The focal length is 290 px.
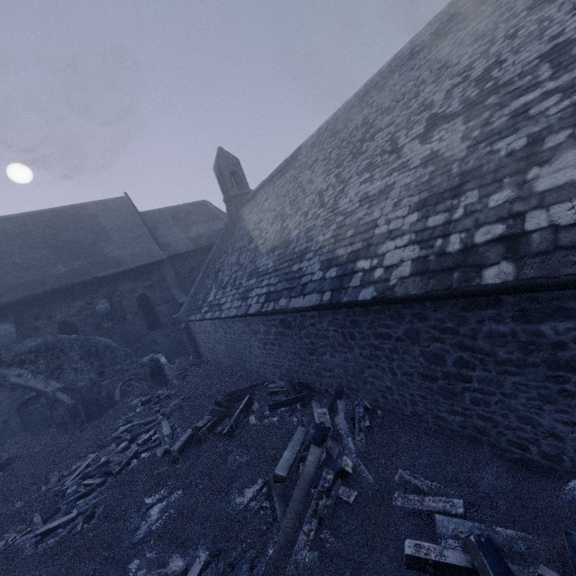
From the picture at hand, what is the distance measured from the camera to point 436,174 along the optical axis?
16.6ft

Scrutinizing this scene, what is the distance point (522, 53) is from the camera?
4.89 metres

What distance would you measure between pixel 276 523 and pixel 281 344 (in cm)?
463

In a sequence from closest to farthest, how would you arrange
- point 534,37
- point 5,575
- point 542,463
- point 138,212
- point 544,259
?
1. point 544,259
2. point 542,463
3. point 534,37
4. point 5,575
5. point 138,212

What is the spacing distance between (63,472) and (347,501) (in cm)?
975

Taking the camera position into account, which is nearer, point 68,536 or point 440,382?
point 440,382

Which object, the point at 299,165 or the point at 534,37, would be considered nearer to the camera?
the point at 534,37

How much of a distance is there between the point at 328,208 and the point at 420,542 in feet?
23.0

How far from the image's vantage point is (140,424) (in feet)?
35.5

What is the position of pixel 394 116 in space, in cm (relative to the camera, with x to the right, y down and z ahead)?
(282, -454, 762)

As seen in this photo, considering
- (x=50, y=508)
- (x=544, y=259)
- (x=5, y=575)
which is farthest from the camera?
(x=50, y=508)

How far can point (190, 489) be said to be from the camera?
6.09 metres

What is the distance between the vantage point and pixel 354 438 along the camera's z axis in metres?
5.39

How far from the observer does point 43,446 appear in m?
12.6

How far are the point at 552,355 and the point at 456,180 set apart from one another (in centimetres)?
284

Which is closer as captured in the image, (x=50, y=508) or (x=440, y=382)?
(x=440, y=382)

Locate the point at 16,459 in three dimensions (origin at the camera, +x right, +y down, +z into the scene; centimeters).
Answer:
(-1095, 692, 1162)

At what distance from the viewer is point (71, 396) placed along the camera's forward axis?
507 inches

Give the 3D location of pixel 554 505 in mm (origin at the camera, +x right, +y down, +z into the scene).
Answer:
(3073, 2503, 3316)

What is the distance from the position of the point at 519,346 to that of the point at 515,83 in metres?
4.27

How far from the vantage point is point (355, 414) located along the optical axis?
612 centimetres

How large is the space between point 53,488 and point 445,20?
1735 cm

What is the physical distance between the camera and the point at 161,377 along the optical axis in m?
14.6
